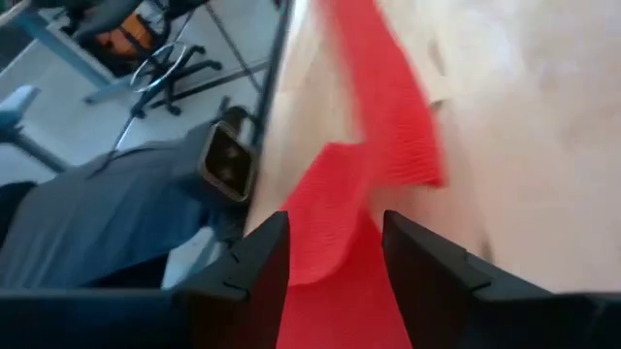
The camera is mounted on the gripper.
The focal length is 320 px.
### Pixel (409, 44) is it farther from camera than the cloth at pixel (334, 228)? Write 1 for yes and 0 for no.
1

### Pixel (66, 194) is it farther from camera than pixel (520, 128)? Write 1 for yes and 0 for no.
1

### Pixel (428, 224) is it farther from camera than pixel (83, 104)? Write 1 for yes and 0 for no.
0

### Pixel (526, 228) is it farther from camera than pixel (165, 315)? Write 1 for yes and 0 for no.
1

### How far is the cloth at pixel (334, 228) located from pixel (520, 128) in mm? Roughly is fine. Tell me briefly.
Best guess: 111 millimeters.

